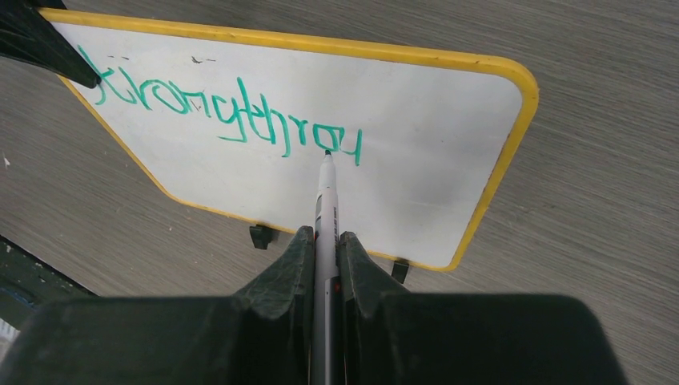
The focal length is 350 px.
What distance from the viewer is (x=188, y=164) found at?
11.27 inches

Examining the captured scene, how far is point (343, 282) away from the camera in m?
0.097

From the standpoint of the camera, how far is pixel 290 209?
0.981 ft

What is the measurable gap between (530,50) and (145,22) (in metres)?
0.292

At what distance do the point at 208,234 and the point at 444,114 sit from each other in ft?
1.022

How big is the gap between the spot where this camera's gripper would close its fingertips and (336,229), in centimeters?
1.6

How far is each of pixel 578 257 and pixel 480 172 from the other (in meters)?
0.187

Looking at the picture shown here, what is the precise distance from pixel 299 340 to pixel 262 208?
24.9cm

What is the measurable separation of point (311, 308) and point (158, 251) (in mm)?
374

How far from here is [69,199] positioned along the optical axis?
1.442 feet

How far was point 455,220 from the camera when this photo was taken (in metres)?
0.229

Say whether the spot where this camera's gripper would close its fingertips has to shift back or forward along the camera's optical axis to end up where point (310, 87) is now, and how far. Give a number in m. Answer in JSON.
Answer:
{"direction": "forward", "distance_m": 0.023}

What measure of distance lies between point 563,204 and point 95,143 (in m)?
0.512

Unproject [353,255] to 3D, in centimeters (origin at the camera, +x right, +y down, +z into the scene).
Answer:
(0.6, 1.8, 11.0)

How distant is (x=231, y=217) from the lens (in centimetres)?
38.3

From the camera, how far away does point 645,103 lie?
276 millimetres

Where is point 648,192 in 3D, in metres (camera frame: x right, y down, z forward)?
(0.257, -0.004, 0.280)

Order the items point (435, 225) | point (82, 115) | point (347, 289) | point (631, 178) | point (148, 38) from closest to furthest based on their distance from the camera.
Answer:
point (347, 289), point (148, 38), point (435, 225), point (631, 178), point (82, 115)

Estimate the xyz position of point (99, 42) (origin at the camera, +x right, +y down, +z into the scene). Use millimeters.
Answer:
(-135, -88, 196)

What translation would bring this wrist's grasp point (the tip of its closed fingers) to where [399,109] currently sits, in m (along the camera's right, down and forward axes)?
(0.034, -0.060, 0.017)

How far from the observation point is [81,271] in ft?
1.456

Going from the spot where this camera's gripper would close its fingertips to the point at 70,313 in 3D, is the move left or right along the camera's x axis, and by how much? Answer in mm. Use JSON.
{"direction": "left", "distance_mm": 23}

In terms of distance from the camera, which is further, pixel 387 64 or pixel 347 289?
pixel 387 64

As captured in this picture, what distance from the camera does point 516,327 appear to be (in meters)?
0.033

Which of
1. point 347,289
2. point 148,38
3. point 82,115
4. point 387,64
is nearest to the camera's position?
point 347,289

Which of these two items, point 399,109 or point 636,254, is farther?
point 636,254

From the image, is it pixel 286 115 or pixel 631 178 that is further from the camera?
pixel 631 178
